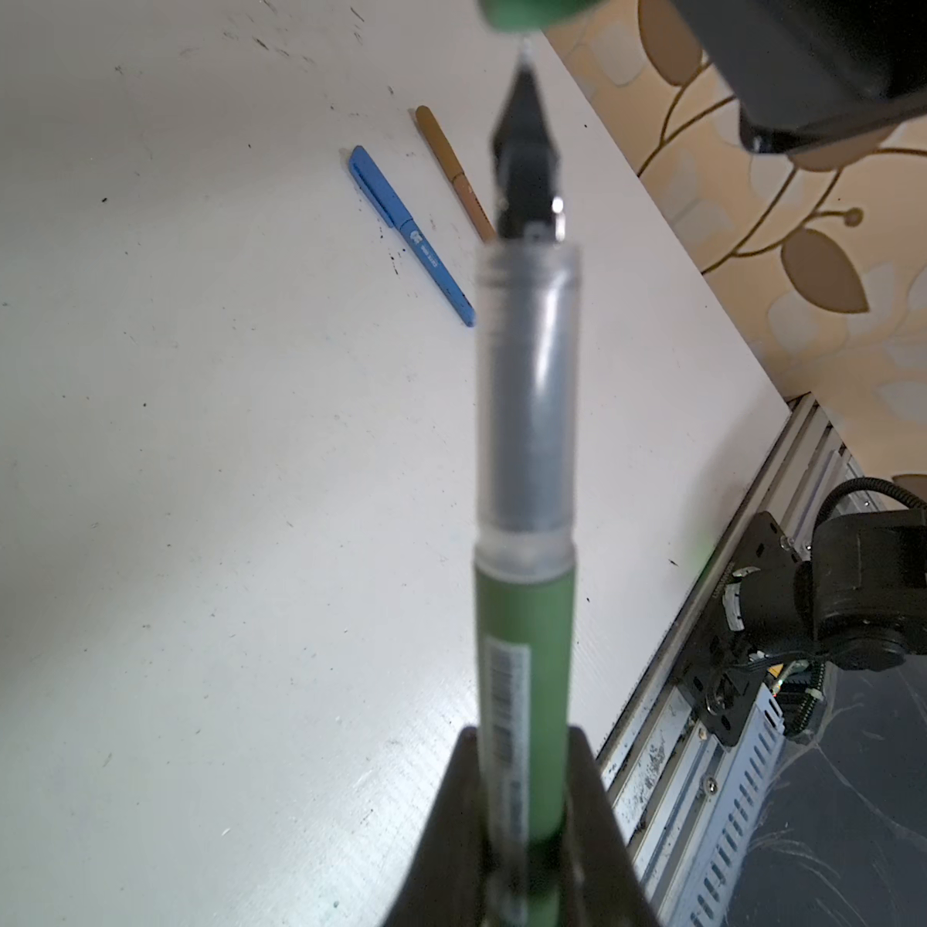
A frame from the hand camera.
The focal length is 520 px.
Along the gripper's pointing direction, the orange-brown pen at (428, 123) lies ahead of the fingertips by 41.2 centimeters.
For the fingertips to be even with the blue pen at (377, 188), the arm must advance 34.0 centimeters.
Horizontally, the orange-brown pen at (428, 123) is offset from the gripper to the left.
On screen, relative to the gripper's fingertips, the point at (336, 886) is lower.
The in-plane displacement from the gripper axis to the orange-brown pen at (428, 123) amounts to 6.8 centimeters to the left and 12.8 centimeters up.
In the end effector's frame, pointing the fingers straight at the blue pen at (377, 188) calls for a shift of 9.6 centimeters to the left and 8.6 centimeters up.
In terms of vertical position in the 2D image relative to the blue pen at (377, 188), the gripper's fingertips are further down.
